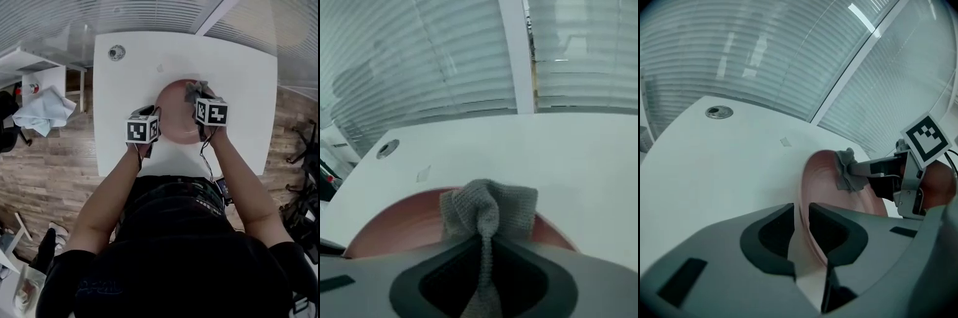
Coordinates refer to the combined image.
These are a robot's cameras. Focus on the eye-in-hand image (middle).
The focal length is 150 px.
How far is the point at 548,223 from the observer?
0.350 ft

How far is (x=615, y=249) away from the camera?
0.288ft

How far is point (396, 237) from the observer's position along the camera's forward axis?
0.15 metres

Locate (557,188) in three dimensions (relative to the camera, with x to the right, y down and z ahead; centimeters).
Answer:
(8.6, 3.3, 14.9)

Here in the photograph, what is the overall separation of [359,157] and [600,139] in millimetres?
816

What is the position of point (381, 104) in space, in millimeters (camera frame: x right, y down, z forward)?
(-299, -165, 395)

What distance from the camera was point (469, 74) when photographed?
276 mm

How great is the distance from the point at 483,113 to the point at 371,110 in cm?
38.2

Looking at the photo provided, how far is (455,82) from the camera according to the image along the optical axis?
0.30 m

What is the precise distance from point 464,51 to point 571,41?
0.19m

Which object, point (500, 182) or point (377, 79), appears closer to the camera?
point (500, 182)

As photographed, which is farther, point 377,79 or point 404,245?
point 377,79

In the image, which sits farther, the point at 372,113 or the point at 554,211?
the point at 372,113

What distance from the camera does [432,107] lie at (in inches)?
14.43

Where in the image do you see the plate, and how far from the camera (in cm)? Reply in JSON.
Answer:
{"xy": [398, 223], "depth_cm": 15.4}

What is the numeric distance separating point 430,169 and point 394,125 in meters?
0.32

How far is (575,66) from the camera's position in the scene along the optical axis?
0.19m

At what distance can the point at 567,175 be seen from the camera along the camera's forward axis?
0.15 meters
